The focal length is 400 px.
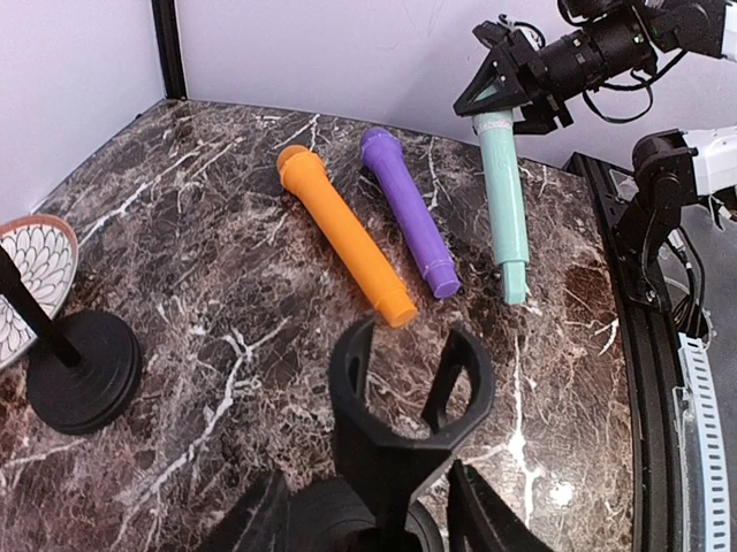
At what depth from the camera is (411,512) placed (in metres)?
0.221

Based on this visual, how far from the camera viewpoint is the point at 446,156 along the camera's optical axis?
19.72 inches

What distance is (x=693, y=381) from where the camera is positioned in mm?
291

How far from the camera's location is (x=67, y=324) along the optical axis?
27.7 cm

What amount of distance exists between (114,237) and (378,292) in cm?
28.8

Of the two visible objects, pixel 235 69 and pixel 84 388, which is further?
pixel 235 69

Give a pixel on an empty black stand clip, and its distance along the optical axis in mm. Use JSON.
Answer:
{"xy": [397, 458], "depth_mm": 75}

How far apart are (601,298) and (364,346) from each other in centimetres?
36.1

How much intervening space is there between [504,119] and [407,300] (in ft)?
0.646

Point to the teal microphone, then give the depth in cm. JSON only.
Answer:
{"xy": [504, 197], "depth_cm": 32.5}

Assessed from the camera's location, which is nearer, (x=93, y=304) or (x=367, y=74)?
(x=93, y=304)

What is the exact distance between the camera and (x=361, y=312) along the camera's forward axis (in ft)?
1.083

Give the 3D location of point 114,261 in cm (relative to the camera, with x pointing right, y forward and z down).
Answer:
(-24.7, 34.7, -1.6)

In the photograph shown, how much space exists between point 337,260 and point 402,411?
6.06 inches

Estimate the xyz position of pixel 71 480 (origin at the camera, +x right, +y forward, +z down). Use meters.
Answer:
(-0.211, 0.210, 0.149)

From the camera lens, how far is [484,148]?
0.342m

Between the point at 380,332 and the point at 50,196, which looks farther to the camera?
the point at 50,196

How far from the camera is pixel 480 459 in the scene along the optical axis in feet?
0.828

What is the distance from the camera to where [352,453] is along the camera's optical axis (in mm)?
86
